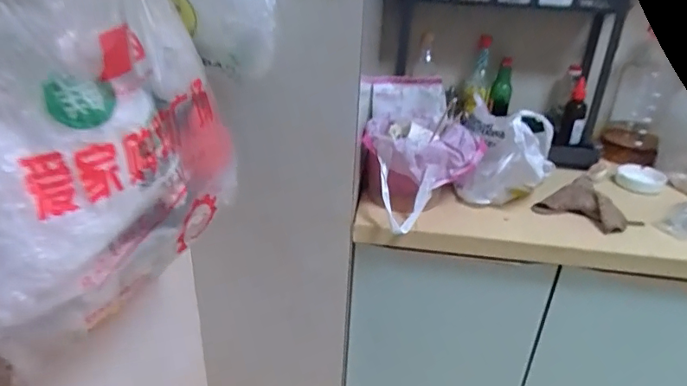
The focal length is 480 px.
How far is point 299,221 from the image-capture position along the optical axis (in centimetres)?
100.0

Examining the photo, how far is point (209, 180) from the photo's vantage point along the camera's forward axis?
59.1 centimetres

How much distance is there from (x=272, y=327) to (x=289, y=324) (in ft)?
0.131

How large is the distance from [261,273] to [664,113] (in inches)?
40.39

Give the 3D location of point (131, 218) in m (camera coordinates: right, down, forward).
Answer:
(-0.203, 0.024, 0.464)

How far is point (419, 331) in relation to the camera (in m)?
1.098

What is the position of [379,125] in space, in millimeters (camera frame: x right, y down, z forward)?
(74, -140, 1000)

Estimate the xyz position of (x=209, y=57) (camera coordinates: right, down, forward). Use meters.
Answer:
(-0.174, -0.176, 0.630)

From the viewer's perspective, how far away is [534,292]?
0.957 meters

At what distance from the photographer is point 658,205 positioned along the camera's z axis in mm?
1081

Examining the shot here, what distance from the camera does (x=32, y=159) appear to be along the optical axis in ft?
1.251

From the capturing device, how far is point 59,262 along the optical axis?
413 millimetres

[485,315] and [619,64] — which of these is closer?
[485,315]

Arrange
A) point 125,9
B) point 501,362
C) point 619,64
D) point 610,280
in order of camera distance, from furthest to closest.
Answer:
point 619,64 → point 501,362 → point 610,280 → point 125,9

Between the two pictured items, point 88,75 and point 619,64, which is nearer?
point 88,75

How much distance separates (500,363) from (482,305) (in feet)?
0.581

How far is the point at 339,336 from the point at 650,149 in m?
0.897

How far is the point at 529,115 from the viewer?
952mm

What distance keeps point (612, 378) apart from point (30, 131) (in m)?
1.176

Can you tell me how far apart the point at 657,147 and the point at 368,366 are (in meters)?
0.884

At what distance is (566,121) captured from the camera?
122.0cm

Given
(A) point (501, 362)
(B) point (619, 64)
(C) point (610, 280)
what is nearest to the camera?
(C) point (610, 280)

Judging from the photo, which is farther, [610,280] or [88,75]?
[610,280]
